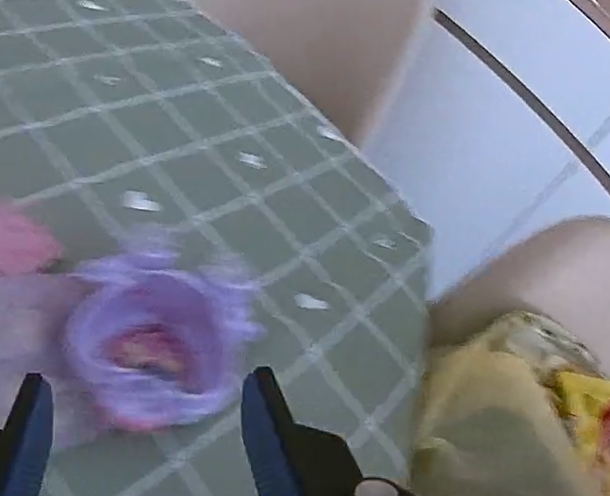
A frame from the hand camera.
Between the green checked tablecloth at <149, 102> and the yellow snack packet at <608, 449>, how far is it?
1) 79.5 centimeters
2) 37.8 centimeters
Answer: 2
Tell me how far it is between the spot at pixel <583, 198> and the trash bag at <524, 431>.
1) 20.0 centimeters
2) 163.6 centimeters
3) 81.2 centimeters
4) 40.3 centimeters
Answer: 3
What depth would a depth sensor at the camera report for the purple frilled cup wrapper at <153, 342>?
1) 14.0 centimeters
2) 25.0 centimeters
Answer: 2
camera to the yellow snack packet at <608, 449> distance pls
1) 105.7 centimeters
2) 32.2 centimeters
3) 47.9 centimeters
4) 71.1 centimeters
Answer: 2
